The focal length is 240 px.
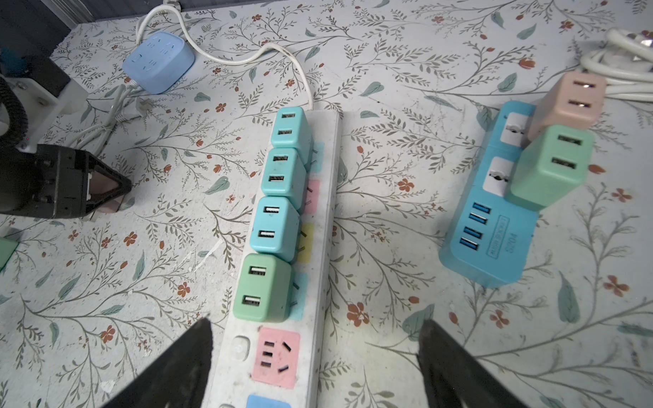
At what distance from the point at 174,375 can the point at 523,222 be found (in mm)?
232

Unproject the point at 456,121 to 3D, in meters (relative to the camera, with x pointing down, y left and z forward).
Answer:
(-0.086, -0.143, 0.269)

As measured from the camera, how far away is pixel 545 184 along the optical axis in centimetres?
16.3

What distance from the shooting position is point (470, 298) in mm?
205

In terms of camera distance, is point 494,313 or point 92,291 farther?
point 92,291

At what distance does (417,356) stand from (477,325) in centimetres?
5.3

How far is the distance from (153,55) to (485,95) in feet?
1.586

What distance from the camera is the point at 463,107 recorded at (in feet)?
0.900

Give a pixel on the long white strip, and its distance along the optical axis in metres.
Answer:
(319,253), 0.208 metres

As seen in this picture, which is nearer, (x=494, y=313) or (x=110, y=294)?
(x=494, y=313)

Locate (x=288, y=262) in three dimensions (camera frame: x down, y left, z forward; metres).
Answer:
(0.044, 0.032, 0.194)

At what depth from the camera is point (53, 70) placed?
0.227 m

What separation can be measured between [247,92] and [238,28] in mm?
158

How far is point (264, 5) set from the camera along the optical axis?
42.3cm

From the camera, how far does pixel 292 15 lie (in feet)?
1.300

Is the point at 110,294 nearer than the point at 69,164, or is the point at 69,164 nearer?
the point at 69,164

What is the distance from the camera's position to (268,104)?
32.8cm

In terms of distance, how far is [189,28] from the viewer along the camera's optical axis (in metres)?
0.439
